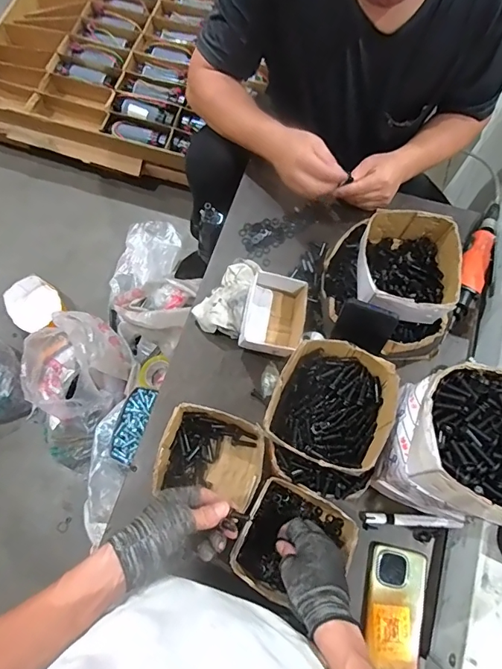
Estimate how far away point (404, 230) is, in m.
0.630
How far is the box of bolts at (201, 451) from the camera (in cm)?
64.7
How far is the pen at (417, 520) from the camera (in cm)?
63.5
